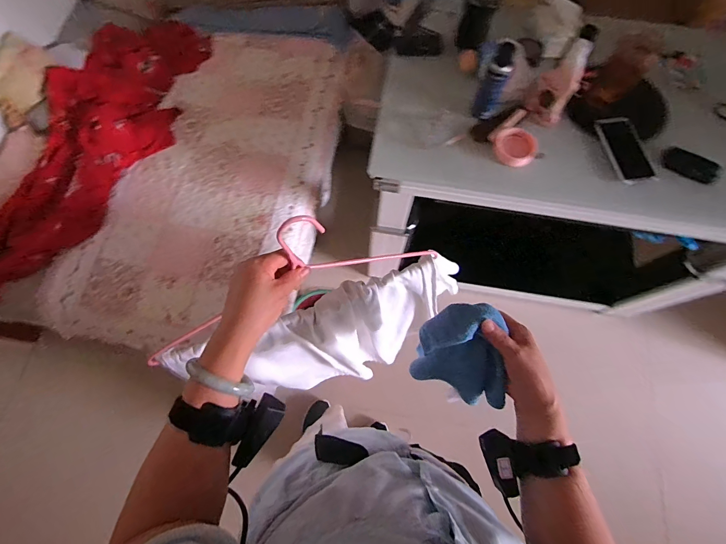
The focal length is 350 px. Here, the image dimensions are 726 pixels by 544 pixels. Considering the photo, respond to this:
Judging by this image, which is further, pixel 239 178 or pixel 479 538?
pixel 239 178

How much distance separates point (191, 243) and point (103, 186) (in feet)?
1.12

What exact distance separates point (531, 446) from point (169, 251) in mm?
1017

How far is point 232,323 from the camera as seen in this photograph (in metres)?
0.34

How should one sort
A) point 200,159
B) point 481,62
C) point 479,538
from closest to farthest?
1. point 479,538
2. point 481,62
3. point 200,159

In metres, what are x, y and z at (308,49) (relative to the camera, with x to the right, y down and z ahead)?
(-0.198, -0.806, 1.279)

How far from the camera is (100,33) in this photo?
1220 mm

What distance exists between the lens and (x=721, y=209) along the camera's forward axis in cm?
76.5

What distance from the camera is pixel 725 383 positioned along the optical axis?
1511mm

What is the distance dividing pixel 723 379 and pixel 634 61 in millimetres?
1517

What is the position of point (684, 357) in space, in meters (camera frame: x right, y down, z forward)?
(1.424, 0.380, 1.562)

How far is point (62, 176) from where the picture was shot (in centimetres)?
105.8

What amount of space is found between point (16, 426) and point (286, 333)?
3.879 ft

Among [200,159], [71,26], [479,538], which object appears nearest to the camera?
[479,538]

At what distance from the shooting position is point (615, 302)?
4.280ft

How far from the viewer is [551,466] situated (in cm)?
40.2

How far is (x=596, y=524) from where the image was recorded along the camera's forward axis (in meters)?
0.38

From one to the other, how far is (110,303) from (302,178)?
652 mm

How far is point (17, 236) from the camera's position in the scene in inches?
39.20

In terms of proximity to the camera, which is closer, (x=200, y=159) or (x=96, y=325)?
(x=96, y=325)

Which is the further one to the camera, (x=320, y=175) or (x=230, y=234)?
(x=320, y=175)

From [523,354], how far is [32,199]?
4.399 feet

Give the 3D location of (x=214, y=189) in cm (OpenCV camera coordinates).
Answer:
(-45.7, -25.5, 108.6)
